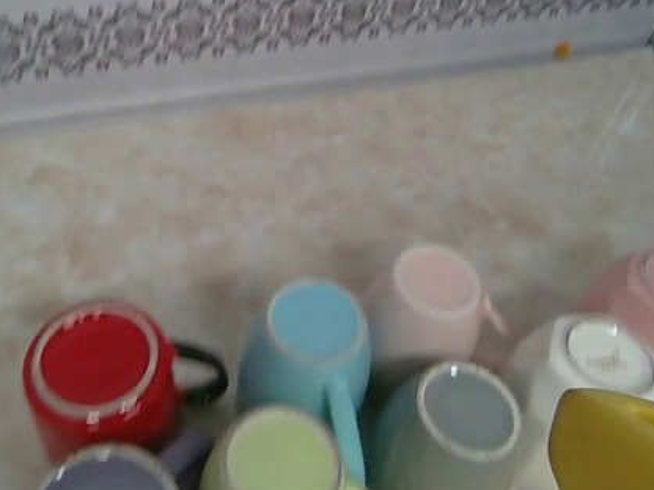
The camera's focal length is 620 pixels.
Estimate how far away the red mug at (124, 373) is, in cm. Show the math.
Actual size ≈ 11.7 cm
Edge pixels: (24, 387), (220, 361)
Apparent size = √((220 - 24)² + (387 - 361)²) = 198 px
Distance = focal length × actual size / apparent size = 620 × 11.7 / 198 = 36.6 cm
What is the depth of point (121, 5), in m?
0.581
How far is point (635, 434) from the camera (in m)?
0.075
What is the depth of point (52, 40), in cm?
58.5
